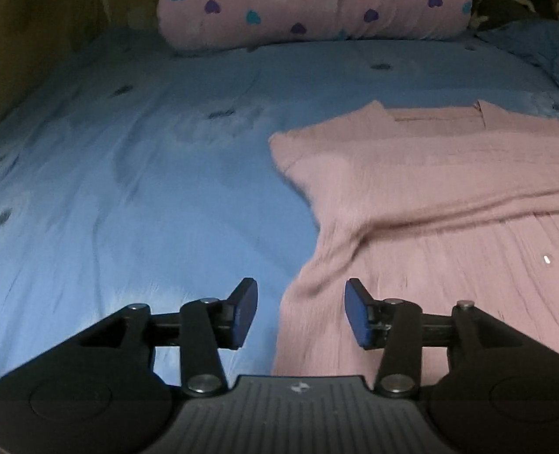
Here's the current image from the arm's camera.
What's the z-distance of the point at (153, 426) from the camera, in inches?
1.9 in

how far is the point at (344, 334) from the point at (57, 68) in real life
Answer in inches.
52.9 in

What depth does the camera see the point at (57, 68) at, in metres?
0.933 m

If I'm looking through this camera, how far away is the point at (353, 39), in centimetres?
74.8 cm

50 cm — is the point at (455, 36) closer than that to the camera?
no

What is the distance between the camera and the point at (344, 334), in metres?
0.189 m

